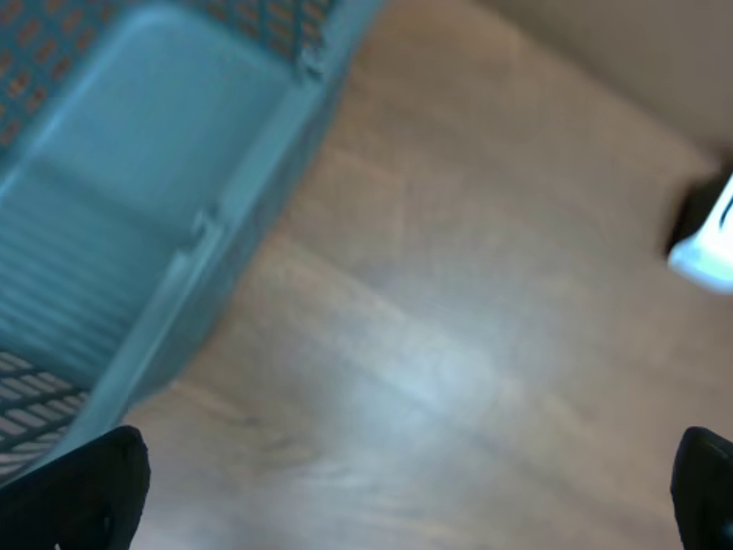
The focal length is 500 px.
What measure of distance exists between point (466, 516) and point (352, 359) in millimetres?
190

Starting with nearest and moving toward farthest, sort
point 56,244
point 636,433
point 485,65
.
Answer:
point 56,244 → point 636,433 → point 485,65

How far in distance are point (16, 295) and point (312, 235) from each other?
0.887 feet

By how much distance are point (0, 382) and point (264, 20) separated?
0.38 metres

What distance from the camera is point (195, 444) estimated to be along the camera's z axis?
470 mm

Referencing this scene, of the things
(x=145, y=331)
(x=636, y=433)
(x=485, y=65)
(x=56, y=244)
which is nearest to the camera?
(x=145, y=331)

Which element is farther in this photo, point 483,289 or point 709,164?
point 709,164

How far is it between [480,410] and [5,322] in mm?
448

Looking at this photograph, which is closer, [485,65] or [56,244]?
[56,244]

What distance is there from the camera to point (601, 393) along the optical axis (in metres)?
0.52

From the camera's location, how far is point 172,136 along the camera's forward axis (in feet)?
1.68

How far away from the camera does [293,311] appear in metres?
0.50

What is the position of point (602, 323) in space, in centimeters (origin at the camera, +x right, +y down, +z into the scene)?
(26.3, 5.4, 53.8)

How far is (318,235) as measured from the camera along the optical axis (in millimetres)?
522

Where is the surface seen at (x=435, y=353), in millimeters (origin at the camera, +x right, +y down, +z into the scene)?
(72, 80, 511)

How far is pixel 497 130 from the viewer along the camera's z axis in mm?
571

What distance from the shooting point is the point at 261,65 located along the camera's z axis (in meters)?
0.54

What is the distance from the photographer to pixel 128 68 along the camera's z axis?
0.52 m

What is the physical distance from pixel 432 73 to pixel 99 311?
42.9 cm

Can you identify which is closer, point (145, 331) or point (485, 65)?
point (145, 331)

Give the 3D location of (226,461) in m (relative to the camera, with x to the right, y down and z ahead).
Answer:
(-0.129, 0.172, 0.469)

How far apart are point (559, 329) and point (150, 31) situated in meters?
0.53

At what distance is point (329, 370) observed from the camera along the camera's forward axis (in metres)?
0.50
